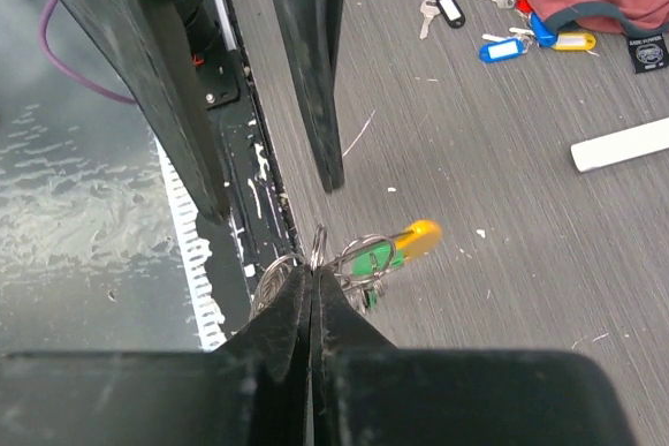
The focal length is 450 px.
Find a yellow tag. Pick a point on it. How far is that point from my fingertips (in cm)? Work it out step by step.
Where the fingertips would meet: pixel (311, 275), depth ≈ 14.9 cm
Yellow tag: pixel (569, 42), depth ≈ 49.9 cm
Forward = object depth - fingertip depth = 49.9 - 14.9 = 35.0 cm
Right of the fingertips ≈ 28.2 cm
Down from the fingertips ≈ -21.7 cm
Distance = √(forward² + right² + down²) = √(35.0² + 28.2² + (-21.7)²) = 49.9 cm
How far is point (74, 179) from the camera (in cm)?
56.2
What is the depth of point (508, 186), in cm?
48.7
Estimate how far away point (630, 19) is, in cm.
48.0
